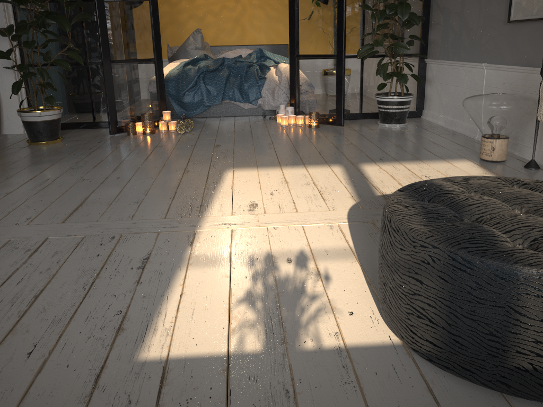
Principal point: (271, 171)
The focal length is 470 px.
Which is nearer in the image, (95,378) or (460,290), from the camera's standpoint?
(460,290)

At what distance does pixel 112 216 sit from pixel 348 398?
1.54m

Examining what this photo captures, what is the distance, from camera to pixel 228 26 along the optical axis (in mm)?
7087

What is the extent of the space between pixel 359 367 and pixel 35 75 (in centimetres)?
376

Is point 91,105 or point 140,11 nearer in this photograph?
point 140,11

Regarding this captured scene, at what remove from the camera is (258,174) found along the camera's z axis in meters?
2.91

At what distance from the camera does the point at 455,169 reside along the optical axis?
2924 mm

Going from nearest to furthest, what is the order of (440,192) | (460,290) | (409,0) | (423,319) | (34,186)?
(460,290), (423,319), (440,192), (34,186), (409,0)

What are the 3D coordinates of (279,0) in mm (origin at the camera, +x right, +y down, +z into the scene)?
(123, -2571, 7040)

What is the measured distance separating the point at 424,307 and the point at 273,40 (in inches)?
256

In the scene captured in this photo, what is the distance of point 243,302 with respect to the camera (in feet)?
4.84

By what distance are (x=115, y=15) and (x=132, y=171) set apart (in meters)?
1.82

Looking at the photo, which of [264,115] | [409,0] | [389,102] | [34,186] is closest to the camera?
[34,186]

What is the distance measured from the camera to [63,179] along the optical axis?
291 cm

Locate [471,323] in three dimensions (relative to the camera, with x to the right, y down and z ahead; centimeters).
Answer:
(44, 33, 103)

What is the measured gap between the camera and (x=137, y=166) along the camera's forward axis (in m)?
3.20

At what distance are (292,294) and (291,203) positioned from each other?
0.90 meters

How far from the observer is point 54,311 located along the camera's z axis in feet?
4.75

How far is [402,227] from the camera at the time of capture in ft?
3.88

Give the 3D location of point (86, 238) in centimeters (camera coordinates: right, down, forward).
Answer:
(-79, 28, 200)

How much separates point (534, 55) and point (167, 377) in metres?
3.00

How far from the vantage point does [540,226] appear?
1.13 m

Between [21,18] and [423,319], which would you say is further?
[21,18]
